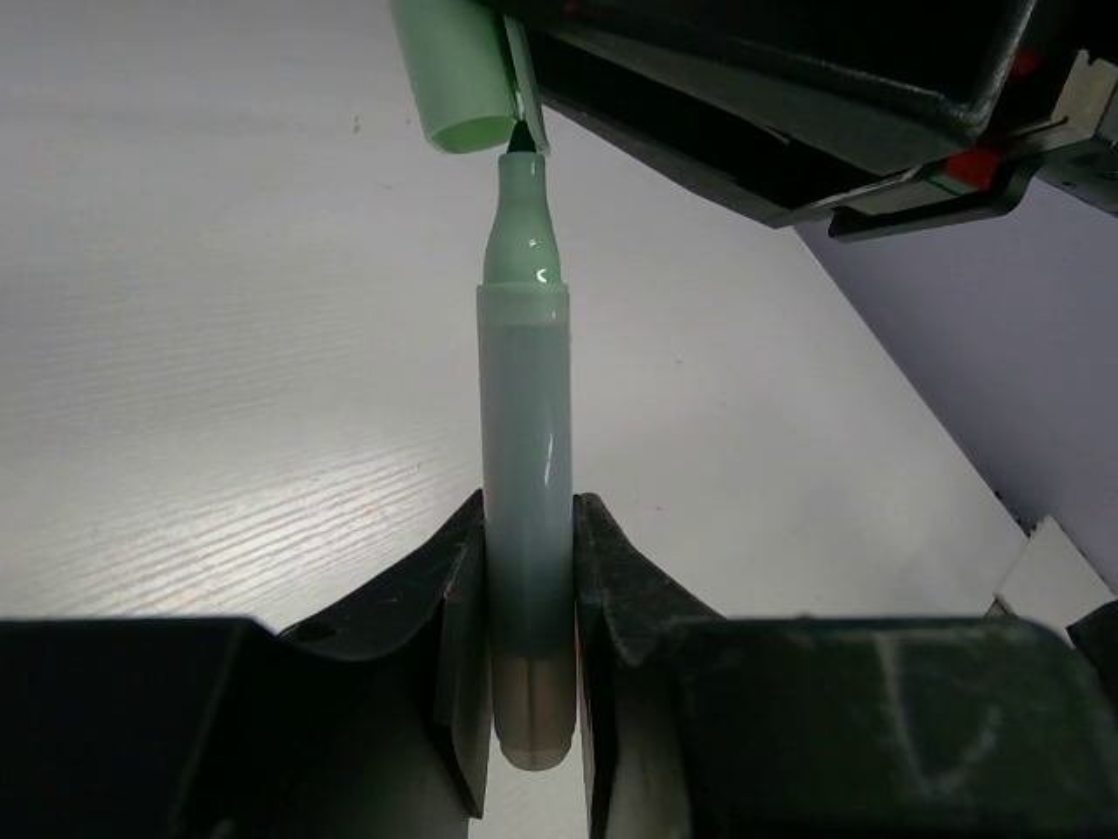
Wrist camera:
From one end to the other, the pale green marker pen is roughly 10 centimetres.
By my estimate, the pale green marker pen is 10 centimetres from the camera.
